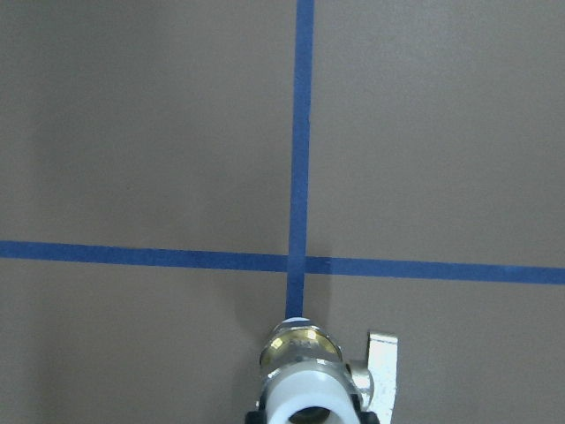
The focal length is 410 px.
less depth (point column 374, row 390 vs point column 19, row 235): Point column 374, row 390.
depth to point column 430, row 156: 24.1cm.
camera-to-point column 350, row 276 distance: 24.2cm.
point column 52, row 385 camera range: 24.0cm.
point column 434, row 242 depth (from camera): 24.2cm.
